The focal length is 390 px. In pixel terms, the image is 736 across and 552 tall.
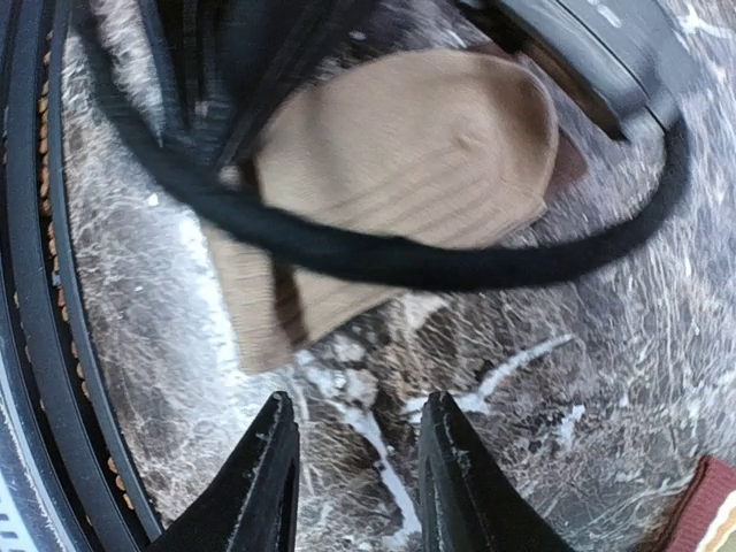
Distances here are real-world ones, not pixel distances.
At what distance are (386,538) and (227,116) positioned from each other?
0.155m

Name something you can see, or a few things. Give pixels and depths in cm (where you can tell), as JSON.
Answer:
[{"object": "black cable", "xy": [380, 259]}, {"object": "sock", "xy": [403, 151], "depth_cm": 12.9}]

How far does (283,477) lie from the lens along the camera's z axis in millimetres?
67

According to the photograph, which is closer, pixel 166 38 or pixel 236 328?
pixel 166 38

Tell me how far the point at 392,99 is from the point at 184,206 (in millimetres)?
85

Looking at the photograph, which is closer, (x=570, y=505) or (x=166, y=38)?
(x=166, y=38)

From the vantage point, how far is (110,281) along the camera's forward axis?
5.25 inches

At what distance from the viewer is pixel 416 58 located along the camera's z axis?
13.1 cm

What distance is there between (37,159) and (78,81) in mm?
42

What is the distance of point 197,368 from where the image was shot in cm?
13.2

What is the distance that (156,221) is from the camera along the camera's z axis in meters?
0.135

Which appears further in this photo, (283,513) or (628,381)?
(628,381)

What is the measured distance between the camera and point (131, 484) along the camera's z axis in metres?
0.128

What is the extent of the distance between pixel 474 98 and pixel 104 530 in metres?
0.237

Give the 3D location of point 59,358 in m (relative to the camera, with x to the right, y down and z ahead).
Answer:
(-0.124, 0.034, 0.130)

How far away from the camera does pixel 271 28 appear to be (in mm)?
74

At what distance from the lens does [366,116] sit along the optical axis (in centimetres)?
13.0

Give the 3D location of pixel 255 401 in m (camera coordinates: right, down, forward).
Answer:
(-0.036, 0.044, 0.132)
